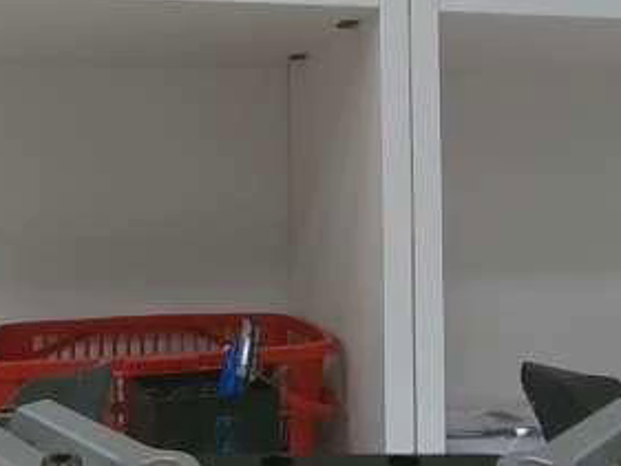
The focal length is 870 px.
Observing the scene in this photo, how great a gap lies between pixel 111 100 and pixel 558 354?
0.469 meters

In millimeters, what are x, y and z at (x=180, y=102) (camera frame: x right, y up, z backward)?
(-110, 110, -721)

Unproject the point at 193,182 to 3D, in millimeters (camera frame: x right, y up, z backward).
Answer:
(-99, 43, -727)

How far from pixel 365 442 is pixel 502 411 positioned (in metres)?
0.255

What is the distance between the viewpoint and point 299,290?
0.724 metres

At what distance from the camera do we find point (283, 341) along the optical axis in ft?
2.349

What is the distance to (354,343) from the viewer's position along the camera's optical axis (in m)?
0.585

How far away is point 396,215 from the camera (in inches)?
20.59

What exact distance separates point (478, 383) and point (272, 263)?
0.733ft

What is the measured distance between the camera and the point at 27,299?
0.696 metres

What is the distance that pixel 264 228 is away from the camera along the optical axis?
2.443ft

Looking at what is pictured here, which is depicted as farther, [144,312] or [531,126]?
[531,126]

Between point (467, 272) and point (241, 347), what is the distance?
337mm

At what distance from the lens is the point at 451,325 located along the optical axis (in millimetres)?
798

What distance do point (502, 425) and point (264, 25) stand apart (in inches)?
14.63

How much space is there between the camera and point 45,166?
0.695 m

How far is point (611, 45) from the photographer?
2.144 ft

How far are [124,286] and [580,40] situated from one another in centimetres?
40.6

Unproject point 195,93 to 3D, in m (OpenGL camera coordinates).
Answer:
(-0.097, 0.118, -0.724)
